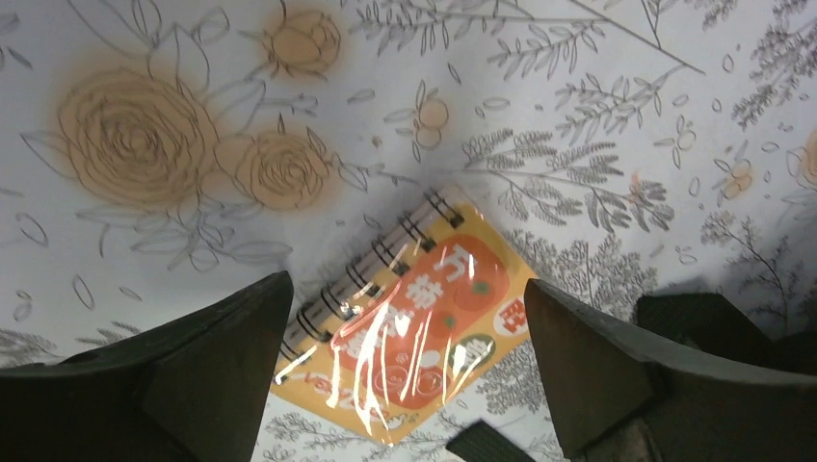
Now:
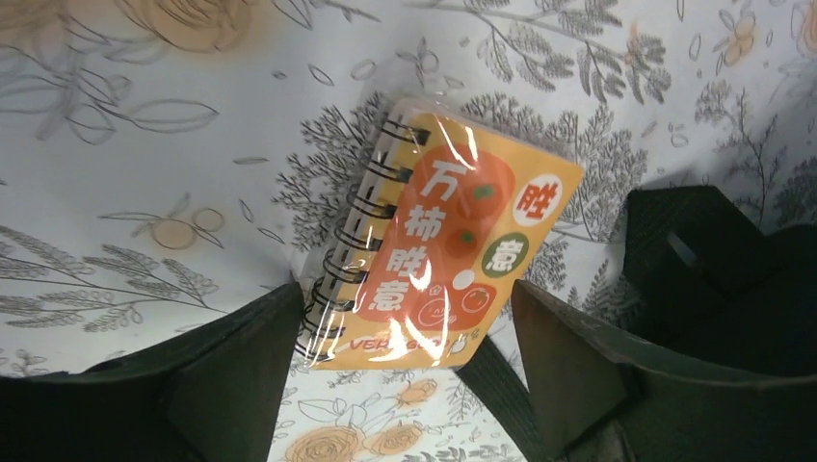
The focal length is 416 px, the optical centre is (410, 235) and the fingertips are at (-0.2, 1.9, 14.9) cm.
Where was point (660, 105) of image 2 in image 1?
[665, 232]
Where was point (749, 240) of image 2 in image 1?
[755, 340]
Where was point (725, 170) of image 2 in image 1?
[739, 283]
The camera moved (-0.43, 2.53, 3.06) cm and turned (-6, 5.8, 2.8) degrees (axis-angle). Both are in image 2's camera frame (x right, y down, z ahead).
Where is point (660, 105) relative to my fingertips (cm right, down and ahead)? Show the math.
In image 1: (665, 232)
Lens distortion: small
Corrected for the turn = (665, 232) rotated by (6, -5.8, -2.8) degrees = (610, 179)
Disparity in y = 179 − 105 = 74 px
Pixels from centre = 179 − 235 = -56 px
Depth = (focal length × move down − pixels from centre × move ahead) ÷ disparity = (416 × 2.53 − (-56) × 3.06) ÷ 74 = (1052.48 − (-171.36)) ÷ 74 = 1223.84 ÷ 74 = 16.5 cm
Right of the camera = (x − centre x) × depth ÷ focal length = (660 − 410) × 16.5 ÷ 416 = 9.9 cm
Down from the camera = (y − centre y) × depth ÷ focal length = (105 − 235) × 16.5 ÷ 416 = -5.2 cm
Offset = (right, down, depth) − fingertips = (9.9, -5.2, 16.5) − (-0.2, 1.9, 14.9) = (10.1, -7.1, 1.6) cm
If I closed now, would that point be between the fingertips? no
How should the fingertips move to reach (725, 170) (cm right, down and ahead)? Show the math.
In image 1: (739, 283)
Lens distortion: small
Corrected for the turn = (739, 283) rotated by (6, -5.8, -2.8) degrees = (675, 223)
Disparity in y = 223 − 170 = 53 px
Pixels from centre = 223 − 235 = -12 px
Depth = (focal length × move down − pixels from centre × move ahead) ÷ disparity = (416 × 2.53 − (-12) × 3.06) ÷ 53 = (1052.48 − (-36.72)) ÷ 53 = 1089.2 ÷ 53 = 20.6 cm
Right of the camera ≈ 15.9 cm
Down from the camera ≈ -3.3 cm
Offset = (right, down, depth) − fingertips = (15.9, -3.3, 20.6) − (-0.2, 1.9, 14.9) = (16.1, -5.2, 5.7) cm
If I closed now, would that point be between the fingertips? no
